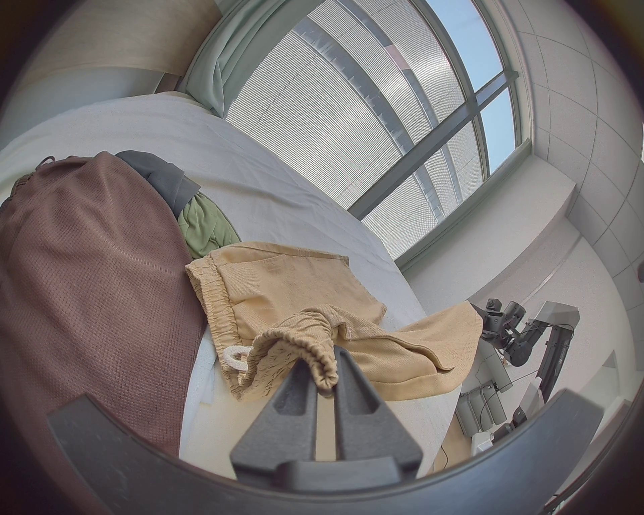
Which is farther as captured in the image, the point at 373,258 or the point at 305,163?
the point at 305,163

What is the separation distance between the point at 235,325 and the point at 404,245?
6.966 feet

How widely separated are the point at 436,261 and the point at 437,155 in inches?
47.78

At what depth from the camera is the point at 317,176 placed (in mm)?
1251

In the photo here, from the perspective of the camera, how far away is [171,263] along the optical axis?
15.4 centimetres

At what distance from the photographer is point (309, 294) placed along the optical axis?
0.322 meters

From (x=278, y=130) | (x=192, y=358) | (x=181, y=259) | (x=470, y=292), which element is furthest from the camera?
(x=470, y=292)

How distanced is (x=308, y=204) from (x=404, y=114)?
1155 millimetres

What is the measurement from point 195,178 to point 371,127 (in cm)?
126.3

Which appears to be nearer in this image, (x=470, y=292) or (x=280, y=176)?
(x=280, y=176)

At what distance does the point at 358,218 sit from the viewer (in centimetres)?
155.1

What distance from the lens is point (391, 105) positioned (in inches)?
37.60

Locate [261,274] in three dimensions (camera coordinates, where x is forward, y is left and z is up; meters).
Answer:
(0.249, 0.090, -0.025)

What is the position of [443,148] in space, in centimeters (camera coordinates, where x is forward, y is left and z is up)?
(118.2, -108.0, 97.8)

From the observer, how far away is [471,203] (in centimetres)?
160.5

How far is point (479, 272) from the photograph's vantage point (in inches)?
59.74

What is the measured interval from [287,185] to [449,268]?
2.007 metres

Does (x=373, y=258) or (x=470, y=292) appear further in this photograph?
(x=470, y=292)

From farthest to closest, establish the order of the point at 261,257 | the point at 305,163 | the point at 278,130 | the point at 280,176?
the point at 305,163 > the point at 278,130 > the point at 280,176 > the point at 261,257

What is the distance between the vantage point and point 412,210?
1630mm

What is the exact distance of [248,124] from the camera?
32.79 inches

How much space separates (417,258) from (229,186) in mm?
2180

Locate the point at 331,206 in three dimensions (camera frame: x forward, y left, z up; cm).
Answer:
(103.1, -5.6, 31.5)
